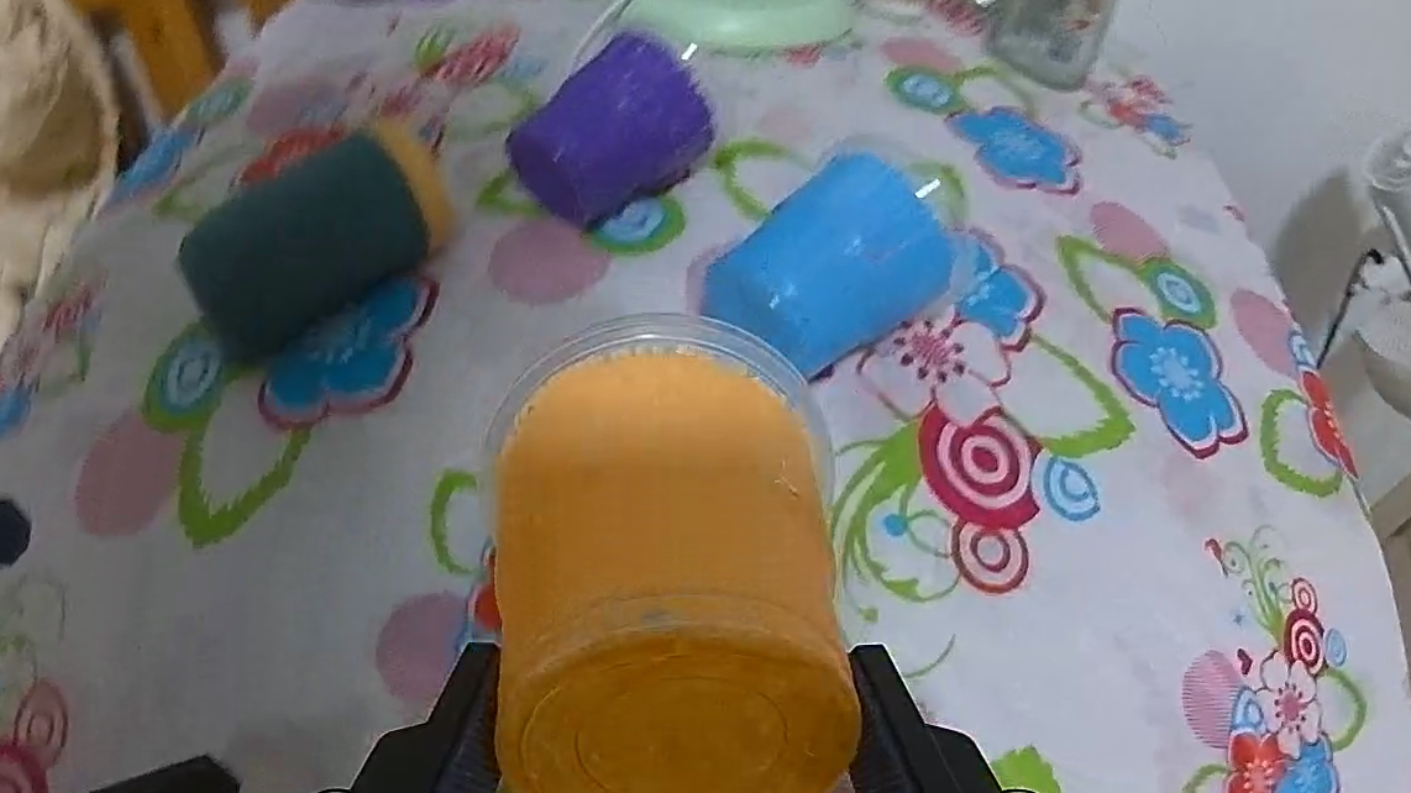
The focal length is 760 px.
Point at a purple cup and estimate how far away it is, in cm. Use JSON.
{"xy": [629, 122], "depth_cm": 28.7}
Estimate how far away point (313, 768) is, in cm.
19.8
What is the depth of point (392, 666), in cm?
21.7
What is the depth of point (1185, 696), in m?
0.217
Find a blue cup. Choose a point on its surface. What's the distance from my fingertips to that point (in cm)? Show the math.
Where the fingertips would meet: pixel (681, 679), depth ≈ 12.9 cm
Blue cup: pixel (855, 251), depth ≈ 24.2 cm
Forward = object depth - fingertip depth = 24.2 - 12.9 = 11.3 cm
Right of the fingertips ≈ 5.9 cm
Down from the fingertips ≈ -10.9 cm
Distance = √(forward² + right² + down²) = √(11.3² + 5.9² + (-10.9)²) = 16.8 cm
